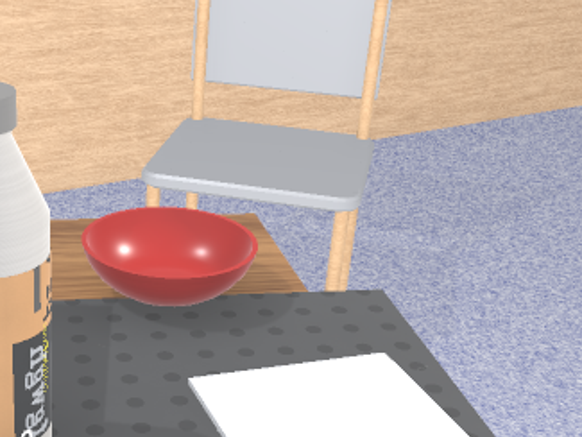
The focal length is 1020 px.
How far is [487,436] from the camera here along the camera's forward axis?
485 mm

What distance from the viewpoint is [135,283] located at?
540 mm

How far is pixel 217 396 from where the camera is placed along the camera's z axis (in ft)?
1.589

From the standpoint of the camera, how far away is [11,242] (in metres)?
0.373

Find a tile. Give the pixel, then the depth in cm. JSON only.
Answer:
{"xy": [335, 430], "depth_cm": 46.9}

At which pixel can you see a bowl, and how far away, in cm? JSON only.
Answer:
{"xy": [169, 253], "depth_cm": 62.0}

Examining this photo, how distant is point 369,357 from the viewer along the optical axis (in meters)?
0.536

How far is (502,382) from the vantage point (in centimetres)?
233.6
